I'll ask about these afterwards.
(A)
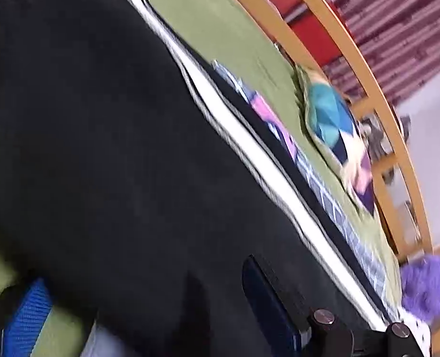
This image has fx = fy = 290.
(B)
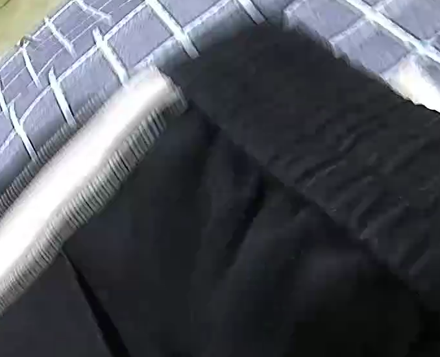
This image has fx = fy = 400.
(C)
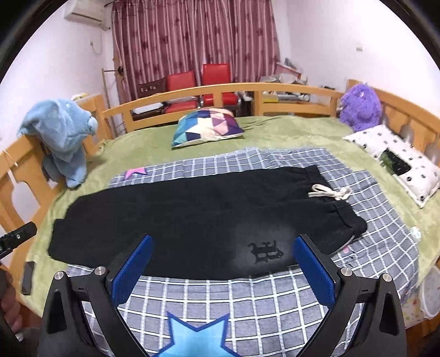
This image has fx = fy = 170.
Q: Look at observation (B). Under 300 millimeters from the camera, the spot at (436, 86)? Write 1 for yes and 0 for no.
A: 1
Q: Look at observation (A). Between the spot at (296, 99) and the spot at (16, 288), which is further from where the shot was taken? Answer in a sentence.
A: Between the spot at (16, 288) and the spot at (296, 99), the more distant from the lens is the spot at (296, 99).
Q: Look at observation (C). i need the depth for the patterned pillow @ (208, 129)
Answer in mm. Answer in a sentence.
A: The distance between the lens and the patterned pillow @ (208, 129) is 797 millimeters.
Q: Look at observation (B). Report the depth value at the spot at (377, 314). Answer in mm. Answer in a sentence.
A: The distance from the camera to the spot at (377, 314) is 86 millimeters.
